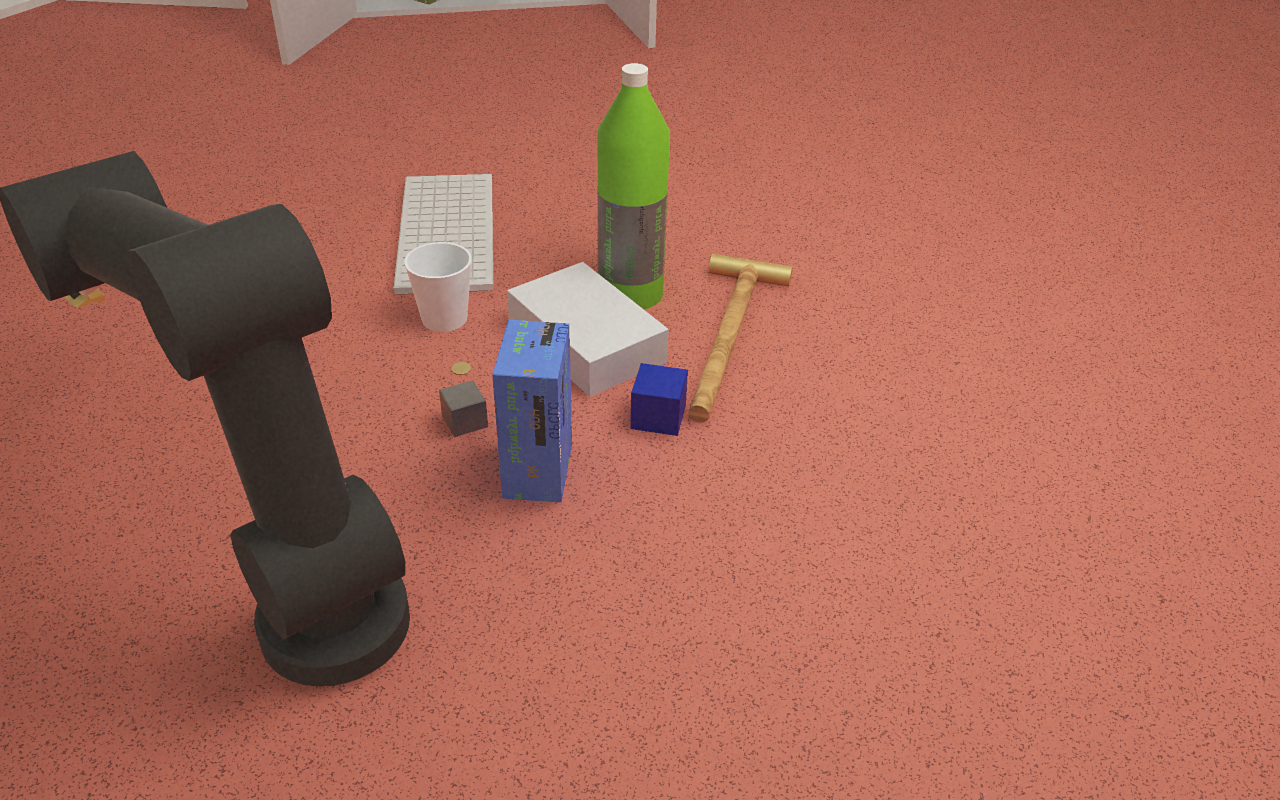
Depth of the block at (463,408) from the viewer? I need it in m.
1.2
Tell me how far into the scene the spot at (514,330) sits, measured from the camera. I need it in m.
1.1
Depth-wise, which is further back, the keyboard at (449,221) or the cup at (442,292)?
keyboard
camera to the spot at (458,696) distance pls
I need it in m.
1.0
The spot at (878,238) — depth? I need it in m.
1.6
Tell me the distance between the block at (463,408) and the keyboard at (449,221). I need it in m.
0.4
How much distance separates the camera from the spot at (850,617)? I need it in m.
1.1
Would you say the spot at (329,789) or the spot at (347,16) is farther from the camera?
spot at (347,16)
